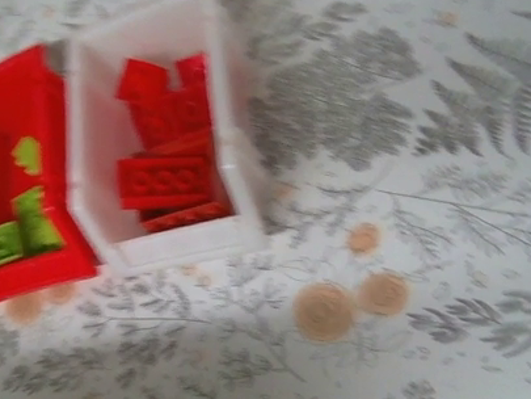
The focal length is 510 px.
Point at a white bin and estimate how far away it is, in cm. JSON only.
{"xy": [186, 22], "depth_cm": 35.7}
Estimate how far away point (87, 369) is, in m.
0.407
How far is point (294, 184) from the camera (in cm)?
36.8
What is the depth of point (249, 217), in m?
0.322
